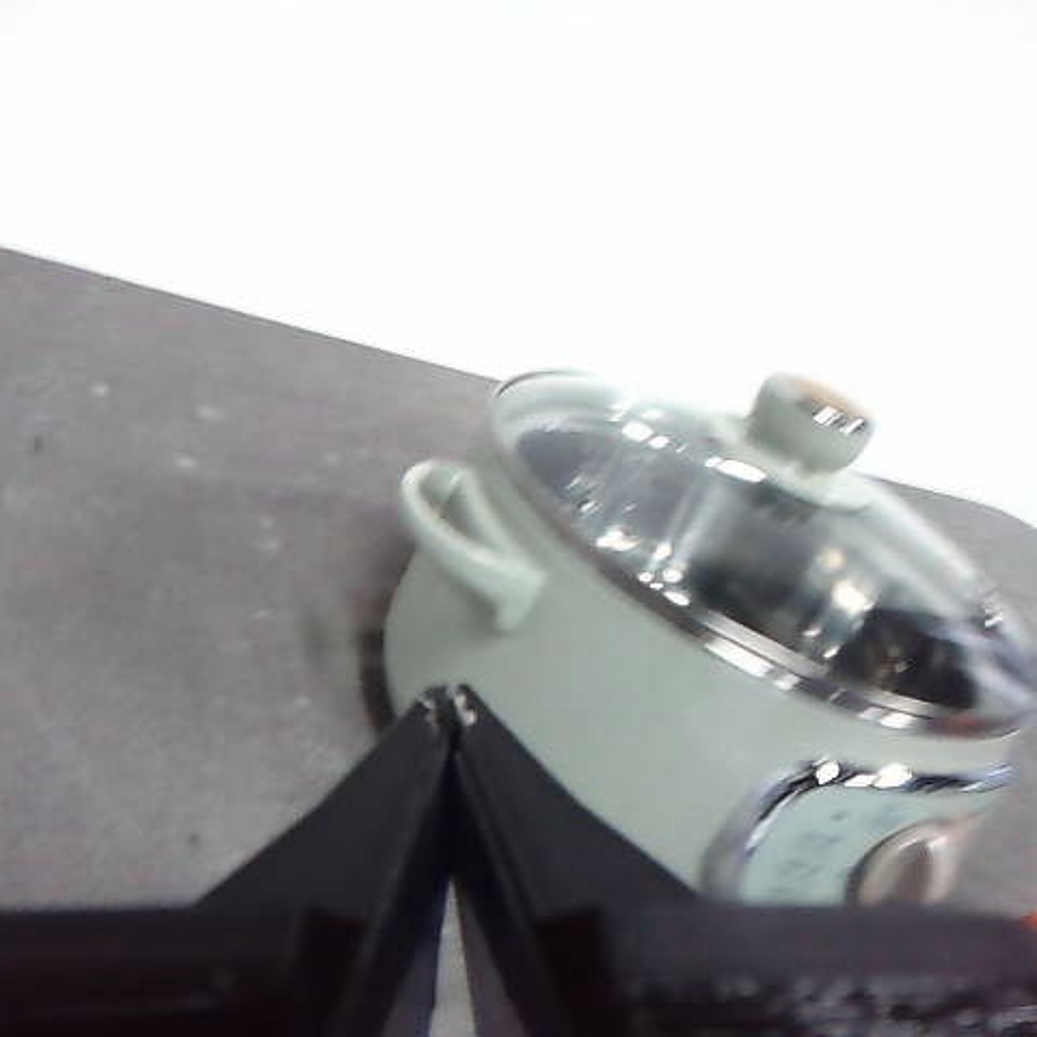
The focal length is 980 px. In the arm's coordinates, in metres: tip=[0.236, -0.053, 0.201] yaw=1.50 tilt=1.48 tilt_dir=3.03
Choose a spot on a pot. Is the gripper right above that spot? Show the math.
Pot: at (757, 664)
Spot straight below the gripper: below the image
Gap right in the image ~ 0.119 m
Gap up in the image ~ 0.142 m
Image right, in the arm's axes = (cos(yaw), sin(yaw)) = (cos(1.50), sin(1.50)) = (0.071, 0.997)
Image up, in the arm's axes = (-sin(yaw), cos(yaw)) = (-0.997, 0.071)
Move = gap right * image right + gap up * image up = 0.119 * (0.071, 0.997) + 0.142 * (-0.997, 0.071) = (-0.133, 0.129) m
New position = tip + move = (0.236, -0.053) + (-0.133, 0.129) = (0.103, 0.076) m
Distance to move = sqrt((-0.133)**2 + 0.129**2) = 0.185 m
Lined up (within 0.02 m)? 0.185 >= 0.02, so no
